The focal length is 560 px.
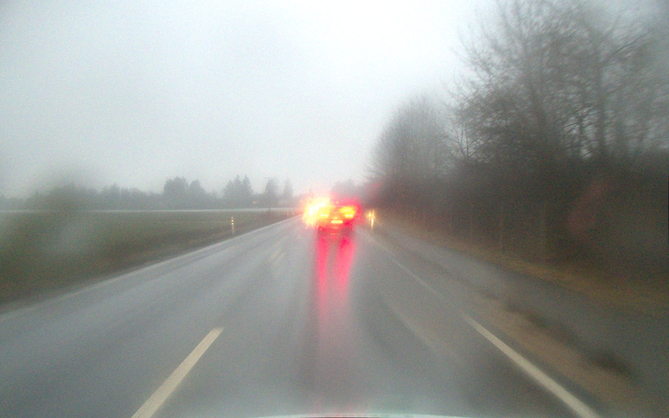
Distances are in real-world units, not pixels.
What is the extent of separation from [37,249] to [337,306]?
28.4 m

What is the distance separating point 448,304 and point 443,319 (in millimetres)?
1552

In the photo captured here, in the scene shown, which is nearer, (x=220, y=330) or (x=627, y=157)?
(x=220, y=330)

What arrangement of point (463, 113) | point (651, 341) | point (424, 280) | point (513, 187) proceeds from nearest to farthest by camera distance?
1. point (651, 341)
2. point (424, 280)
3. point (463, 113)
4. point (513, 187)

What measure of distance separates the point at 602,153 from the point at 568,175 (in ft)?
13.1

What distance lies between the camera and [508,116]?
19.0 metres

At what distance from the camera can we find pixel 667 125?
1558 cm

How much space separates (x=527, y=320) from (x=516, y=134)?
11995mm

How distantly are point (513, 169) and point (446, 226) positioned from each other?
47.0 feet

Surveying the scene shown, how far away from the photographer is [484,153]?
1910 cm

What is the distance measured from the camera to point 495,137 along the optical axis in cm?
1913

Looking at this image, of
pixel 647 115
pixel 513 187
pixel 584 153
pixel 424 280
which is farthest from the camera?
pixel 513 187

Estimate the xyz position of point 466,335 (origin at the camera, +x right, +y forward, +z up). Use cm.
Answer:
(154, 683, -151)

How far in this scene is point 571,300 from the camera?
34.9 ft

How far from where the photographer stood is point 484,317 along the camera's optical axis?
8.13m

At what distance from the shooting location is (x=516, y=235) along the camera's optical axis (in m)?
24.2

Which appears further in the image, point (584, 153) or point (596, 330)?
point (584, 153)

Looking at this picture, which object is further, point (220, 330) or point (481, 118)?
point (481, 118)

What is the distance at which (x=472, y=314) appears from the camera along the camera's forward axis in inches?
317

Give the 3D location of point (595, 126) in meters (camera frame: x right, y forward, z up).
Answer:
(8.42, 18.53, 2.50)

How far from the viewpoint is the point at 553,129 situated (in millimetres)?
17392

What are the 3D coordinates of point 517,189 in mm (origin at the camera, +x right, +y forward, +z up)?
(7325, 23184, 631)

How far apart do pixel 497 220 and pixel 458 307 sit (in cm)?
1927
